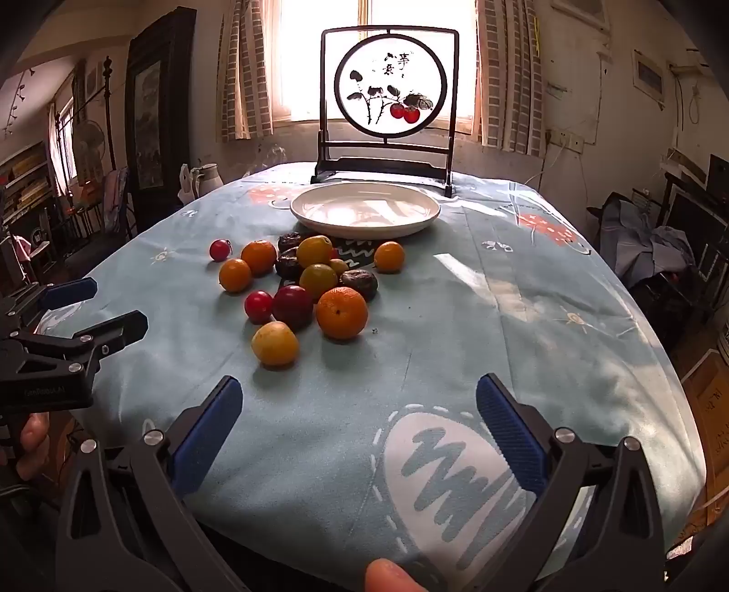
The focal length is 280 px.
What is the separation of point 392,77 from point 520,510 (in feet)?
2.629

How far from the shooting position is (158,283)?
319 mm

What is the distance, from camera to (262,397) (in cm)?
18.8

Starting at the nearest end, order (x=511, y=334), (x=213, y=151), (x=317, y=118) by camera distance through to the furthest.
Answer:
(x=511, y=334) < (x=317, y=118) < (x=213, y=151)

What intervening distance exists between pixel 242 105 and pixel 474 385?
1.529 metres

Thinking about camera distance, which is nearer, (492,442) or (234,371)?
(492,442)

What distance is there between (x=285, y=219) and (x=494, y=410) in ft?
1.533

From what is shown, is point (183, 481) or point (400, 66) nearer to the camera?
point (183, 481)

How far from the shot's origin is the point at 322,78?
569 mm

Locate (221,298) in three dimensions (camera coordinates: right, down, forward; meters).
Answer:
(-0.161, 0.002, 0.295)

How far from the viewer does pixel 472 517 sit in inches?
4.38

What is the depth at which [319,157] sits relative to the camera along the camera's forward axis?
692mm

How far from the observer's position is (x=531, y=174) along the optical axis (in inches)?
41.62

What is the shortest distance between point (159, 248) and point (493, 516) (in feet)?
1.851

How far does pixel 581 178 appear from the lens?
3.200 feet

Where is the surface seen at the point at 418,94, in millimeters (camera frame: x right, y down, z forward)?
(139, -494, 545)

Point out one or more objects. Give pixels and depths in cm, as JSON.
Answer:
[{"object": "plate", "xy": [365, 228], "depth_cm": 36.1}, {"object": "blue cloth", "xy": [455, 318], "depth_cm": 26.1}]

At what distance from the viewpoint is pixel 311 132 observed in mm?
1236
